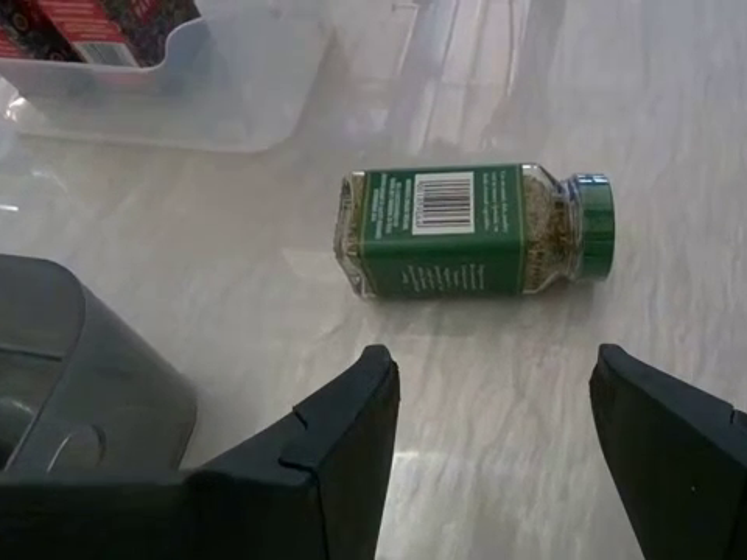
For a straight-on approach to the jar at (x=473, y=231), shift the end effector 0.0 inches to the left and 0.4 inches up.
